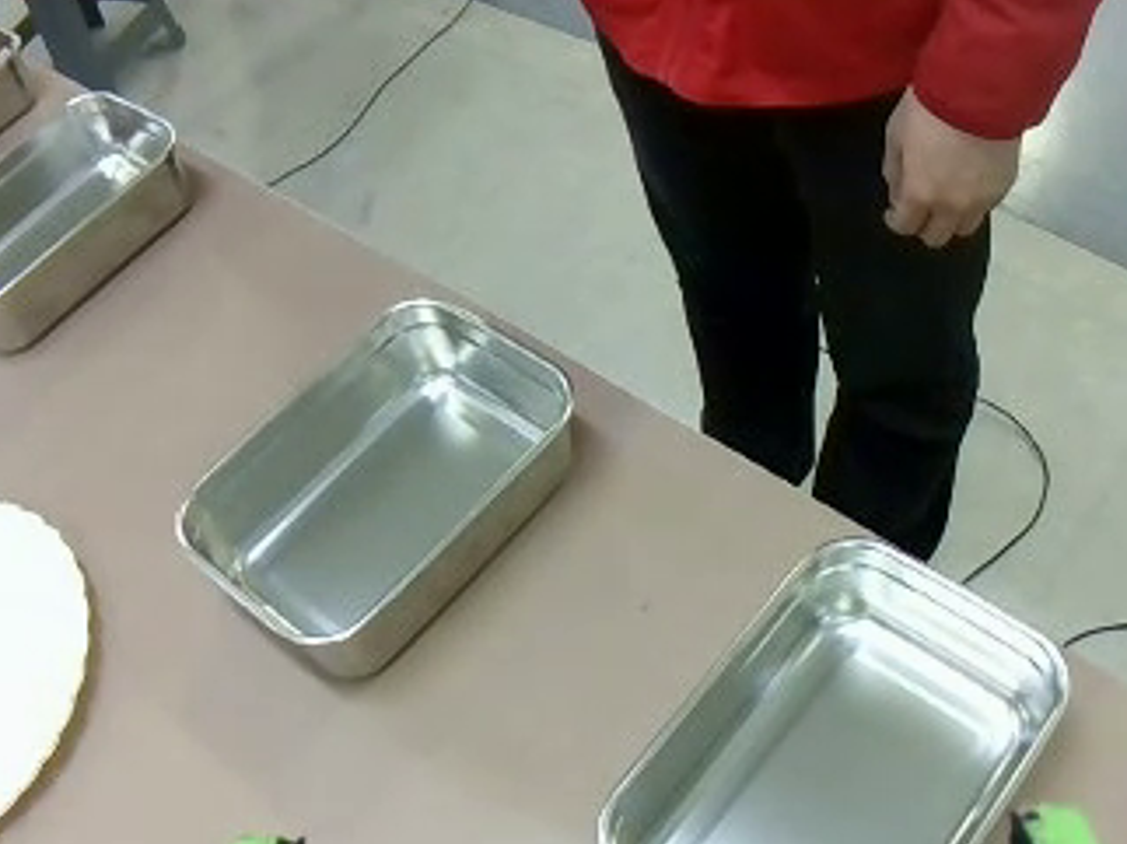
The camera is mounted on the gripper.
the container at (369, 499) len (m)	0.190
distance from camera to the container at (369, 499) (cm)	64.9
